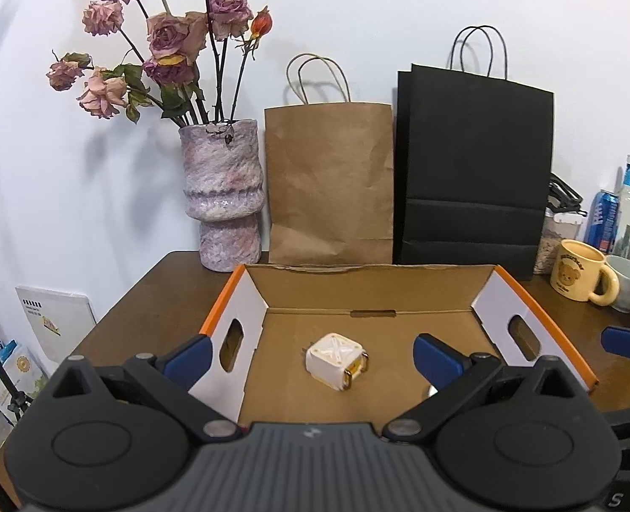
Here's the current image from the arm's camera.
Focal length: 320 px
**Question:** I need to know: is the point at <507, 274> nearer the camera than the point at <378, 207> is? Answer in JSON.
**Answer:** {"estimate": true}

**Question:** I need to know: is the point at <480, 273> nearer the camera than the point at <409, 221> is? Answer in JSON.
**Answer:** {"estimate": true}

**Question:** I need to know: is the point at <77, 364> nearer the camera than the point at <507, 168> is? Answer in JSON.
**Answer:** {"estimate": true}

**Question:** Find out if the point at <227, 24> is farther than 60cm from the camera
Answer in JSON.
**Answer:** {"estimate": false}

